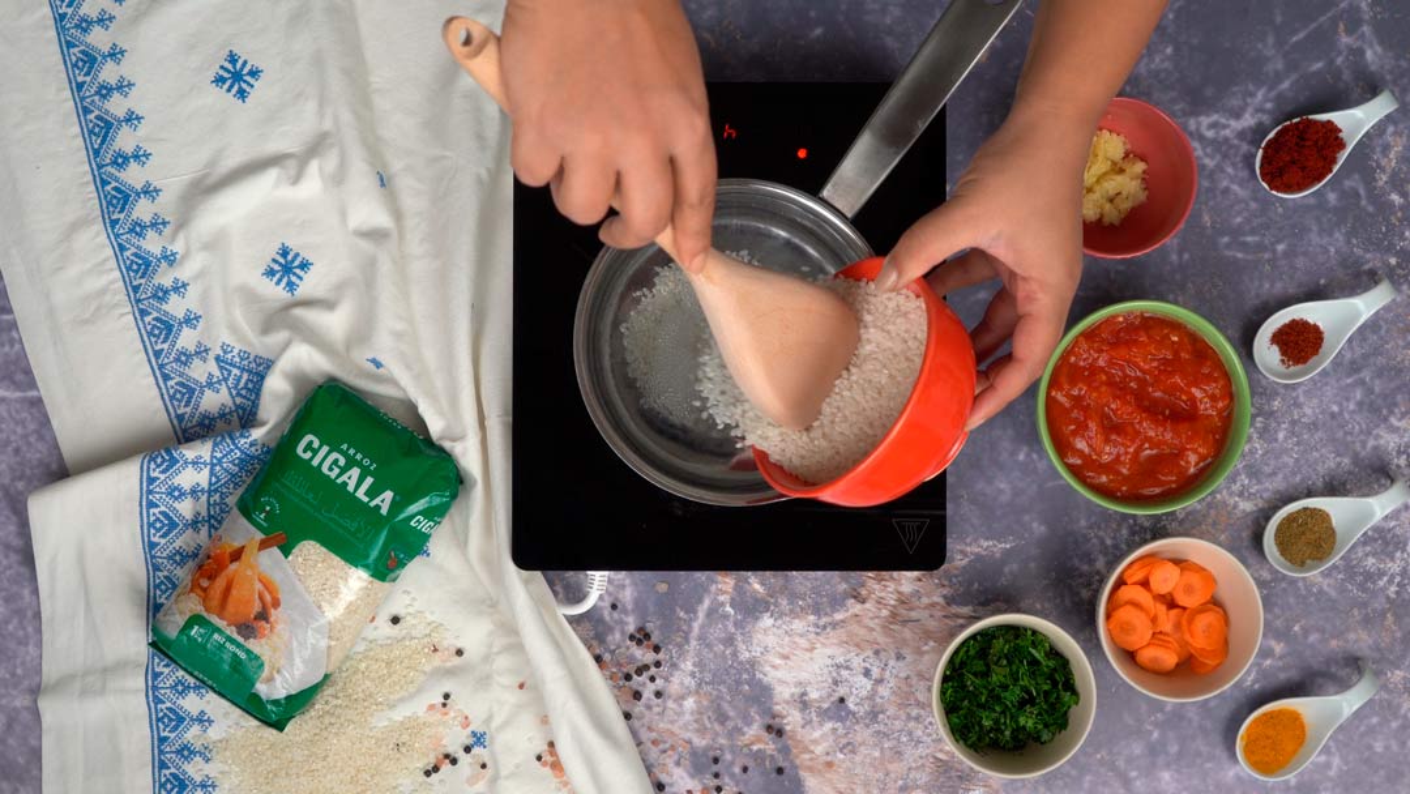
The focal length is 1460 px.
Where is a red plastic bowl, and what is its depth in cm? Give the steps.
Location: (915, 421)
Edges: (847, 506), (961, 324)
Size in pixels = √((961 - 847)² + (506 - 324)²) = 215 px
Actual size ≈ 11.1 cm
Distance from the camera = focal length · actual size / size in pixels = 1460 · 11.1 / 215 = 75.4 cm
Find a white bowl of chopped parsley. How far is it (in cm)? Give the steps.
Location: (1015, 695)
Edges: (968, 630), (1060, 763)
Size in pixels = √((1060 - 968)² + (763 - 630)²) = 162 px
Actual size ≈ 10.6 cm
Distance from the camera = focal length · actual size / size in pixels = 1460 · 10.6 / 162 = 95.5 cm
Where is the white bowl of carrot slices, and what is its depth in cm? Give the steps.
Location: (1180, 619)
Edges: (1097, 603), (1263, 634)
Size in pixels = √((1263 - 1097)² + (634 - 603)²) = 169 px
Actual size ≈ 10.8 cm
Distance from the camera = focal length · actual size / size in pixels = 1460 · 10.8 / 169 = 93.3 cm
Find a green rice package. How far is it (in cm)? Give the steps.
Location: (307, 554)
Edges: (212, 687), (401, 425)
Size in pixels = √((401 - 212)² + (687 - 425)²) = 323 px
Actual size ≈ 20.5 cm
Distance from the camera = focal length · actual size / size in pixels = 1460 · 20.5 / 323 = 92.7 cm
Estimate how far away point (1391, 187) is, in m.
0.979
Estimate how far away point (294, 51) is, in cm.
97.1
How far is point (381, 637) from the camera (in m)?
0.972
